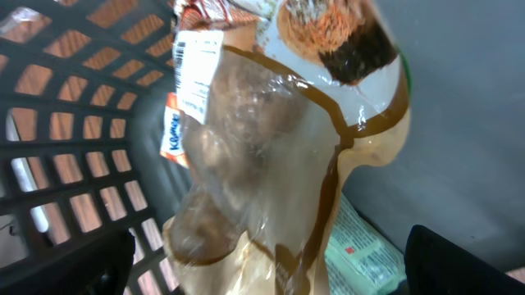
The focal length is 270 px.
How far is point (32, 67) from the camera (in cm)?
14.9
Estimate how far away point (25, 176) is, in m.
0.16
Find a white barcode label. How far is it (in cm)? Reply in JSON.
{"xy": [198, 45], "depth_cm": 12.5}
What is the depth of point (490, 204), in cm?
18.7
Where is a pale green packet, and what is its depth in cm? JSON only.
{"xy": [365, 265], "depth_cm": 18.2}
